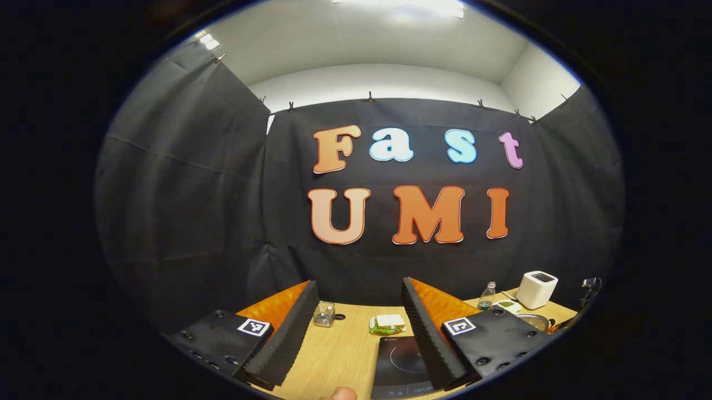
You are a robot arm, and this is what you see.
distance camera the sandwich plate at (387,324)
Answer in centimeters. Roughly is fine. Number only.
51
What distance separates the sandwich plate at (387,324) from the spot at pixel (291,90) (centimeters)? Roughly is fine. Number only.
324
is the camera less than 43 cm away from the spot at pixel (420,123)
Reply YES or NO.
NO
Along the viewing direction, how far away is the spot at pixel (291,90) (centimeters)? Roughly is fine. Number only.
217
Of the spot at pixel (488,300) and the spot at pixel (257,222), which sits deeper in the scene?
spot at pixel (257,222)
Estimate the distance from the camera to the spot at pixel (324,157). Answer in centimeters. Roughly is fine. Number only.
101
